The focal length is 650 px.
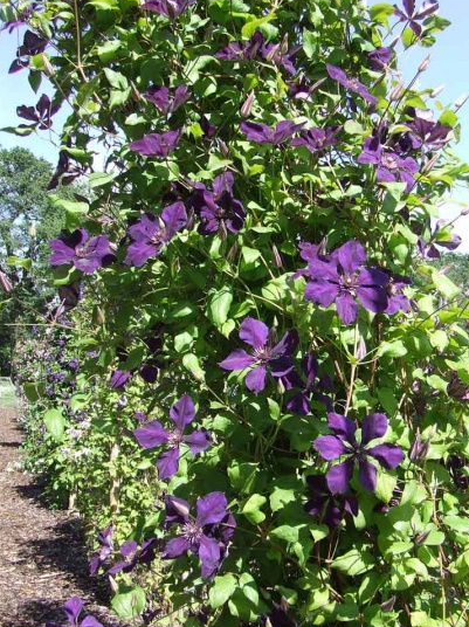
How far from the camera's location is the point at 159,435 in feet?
4.25

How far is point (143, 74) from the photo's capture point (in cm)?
144

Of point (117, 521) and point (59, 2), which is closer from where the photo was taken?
point (59, 2)

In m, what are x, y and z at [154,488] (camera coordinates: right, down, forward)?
(-0.52, 1.14, 4.26)

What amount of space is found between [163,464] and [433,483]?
1.70 ft

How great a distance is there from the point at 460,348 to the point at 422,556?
0.40 metres

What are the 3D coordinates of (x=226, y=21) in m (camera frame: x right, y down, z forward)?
(-0.02, -0.65, 1.46)

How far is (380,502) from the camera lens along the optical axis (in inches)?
48.1

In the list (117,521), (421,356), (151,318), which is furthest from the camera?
(117,521)

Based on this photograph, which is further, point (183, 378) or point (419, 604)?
point (183, 378)

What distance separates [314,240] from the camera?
4.86ft

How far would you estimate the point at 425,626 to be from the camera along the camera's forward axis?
47.7 inches

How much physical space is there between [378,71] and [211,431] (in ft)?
3.00

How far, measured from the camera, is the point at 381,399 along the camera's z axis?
4.06ft

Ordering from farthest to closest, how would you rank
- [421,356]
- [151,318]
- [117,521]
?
[117,521], [151,318], [421,356]

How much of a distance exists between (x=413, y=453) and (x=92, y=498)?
3961 millimetres

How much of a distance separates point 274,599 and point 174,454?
0.38 m

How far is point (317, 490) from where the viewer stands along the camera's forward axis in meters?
1.21

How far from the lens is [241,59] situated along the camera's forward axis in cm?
138

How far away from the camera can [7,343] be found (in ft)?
129

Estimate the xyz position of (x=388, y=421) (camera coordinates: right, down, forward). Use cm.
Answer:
(29, 20, 122)

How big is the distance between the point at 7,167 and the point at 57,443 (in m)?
43.3

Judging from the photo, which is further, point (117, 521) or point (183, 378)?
point (117, 521)
